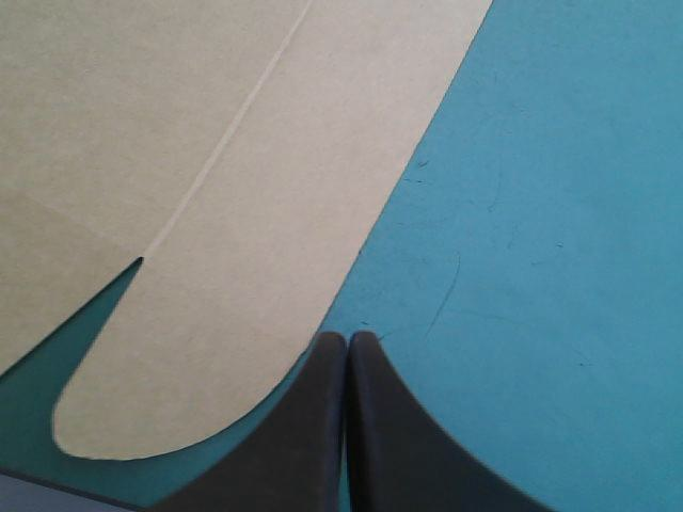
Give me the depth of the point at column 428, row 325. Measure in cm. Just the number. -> 28.2
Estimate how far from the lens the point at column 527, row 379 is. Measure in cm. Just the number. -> 27.8
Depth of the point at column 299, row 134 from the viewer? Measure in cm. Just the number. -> 30.4
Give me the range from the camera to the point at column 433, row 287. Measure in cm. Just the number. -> 28.7
